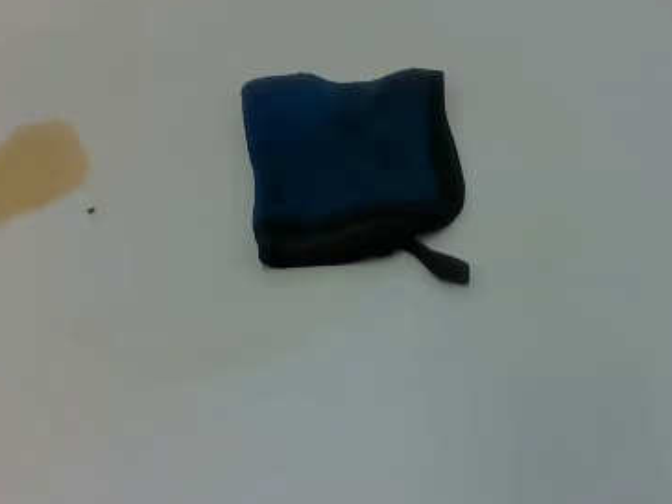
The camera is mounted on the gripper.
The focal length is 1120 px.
Operator: Give a pixel on the tabletop, and its distance along the optical axis in inches.
Robot: [589, 436], 19.3 inches
Operator: Locate a blue rag and estimate the distance from the camera (inches).
Robot: [351, 170], 22.7 inches
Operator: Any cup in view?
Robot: no
Operator: How far is the surface at [530, 471] away from the surface at [104, 455]? (in inches)
Robot: Going straight from the surface at [530, 471] to the surface at [104, 455] covers 7.5 inches.
